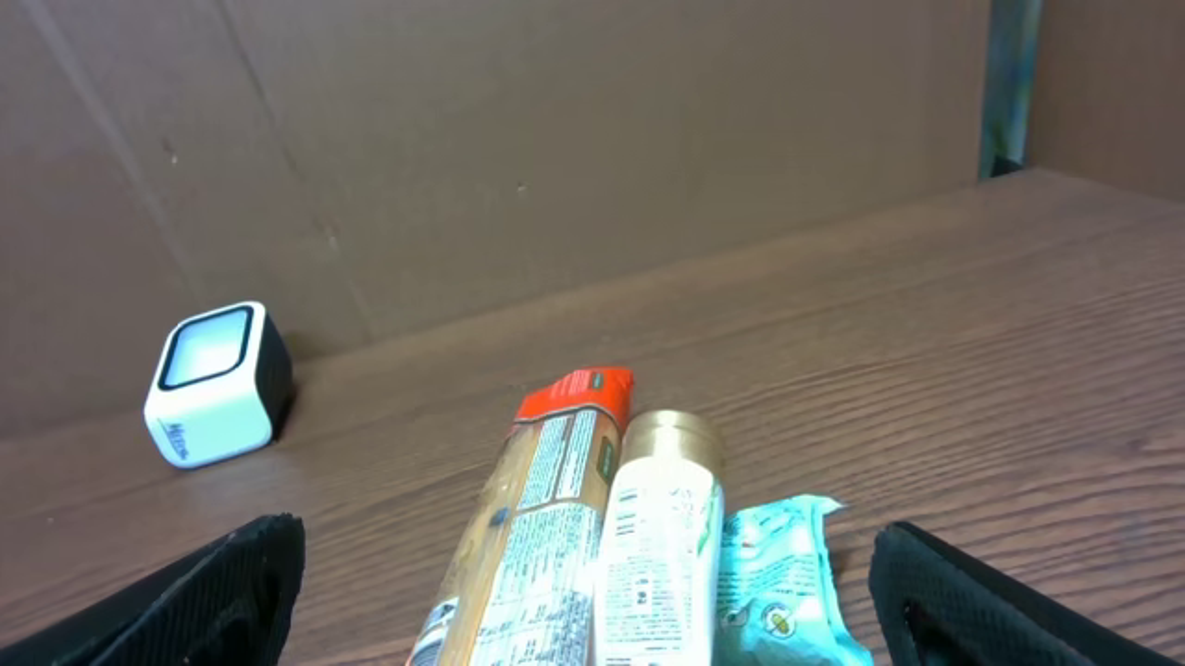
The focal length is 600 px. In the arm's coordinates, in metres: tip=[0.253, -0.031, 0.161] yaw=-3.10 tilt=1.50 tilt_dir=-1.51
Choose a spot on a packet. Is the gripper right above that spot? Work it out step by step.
Packet: pixel (537, 518)
Going straight down, the gripper lands: below the picture
Offset right in the picture ~ -0.052 m
Offset up in the picture ~ 0.128 m
Picture right, in the arm's axes = (cos(yaw), sin(yaw)) = (cos(-3.10), sin(-3.10)) = (-0.999, -0.042)
Picture up, in the arm's axes = (-sin(yaw), cos(yaw)) = (0.042, -0.999)
Move = offset right * picture right + offset up * picture up = -0.052 * (-0.999, -0.042) + 0.128 * (0.042, -0.999) = (0.057, -0.126) m
Target = tip + move = (0.253, -0.031) + (0.057, -0.126) = (0.310, -0.157) m
Length of the move = sqrt(0.057**2 + (-0.126)**2) = 0.138 m
Lined up (within 0.02 m)? 0.138 >= 0.02, so no
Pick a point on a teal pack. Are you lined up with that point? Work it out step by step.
Teal pack: pixel (787, 583)
Going straight down, the gripper lands: below the picture
Offset right in the picture ~ 0.048 m
Offset up in the picture ~ 0.093 m
Picture right, in the arm's axes = (cos(yaw), sin(yaw)) = (cos(-3.10), sin(-3.10)) = (-0.999, -0.042)
Picture up, in the arm's axes = (-sin(yaw), cos(yaw)) = (0.042, -0.999)
Move = offset right * picture right + offset up * picture up = 0.048 * (-0.999, -0.042) + 0.093 * (0.042, -0.999) = (-0.044, -0.095) m
Target = tip + move = (0.253, -0.031) + (-0.044, -0.095) = (0.209, -0.126) m
Length of the move = sqrt((-0.044)**2 + (-0.095)**2) = 0.105 m
Lined up (within 0.02 m)? 0.105 >= 0.02, so no
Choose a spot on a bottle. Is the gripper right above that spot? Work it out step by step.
Bottle: pixel (660, 528)
Going straight down, the gripper lands: below the picture
Offset right in the picture ~ 0.003 m
Offset up in the picture ~ 0.100 m
Picture right, in the arm's axes = (cos(yaw), sin(yaw)) = (cos(-3.10), sin(-3.10)) = (-0.999, -0.042)
Picture up, in the arm's axes = (-sin(yaw), cos(yaw)) = (0.042, -0.999)
Move = offset right * picture right + offset up * picture up = 0.003 * (-0.999, -0.042) + 0.100 * (0.042, -0.999) = (0.001, -0.100) m
Target = tip + move = (0.253, -0.031) + (0.001, -0.100) = (0.254, -0.131) m
Length of the move = sqrt(0.001**2 + (-0.100)**2) = 0.100 m
Lined up (within 0.02 m)? 0.100 >= 0.02, so no
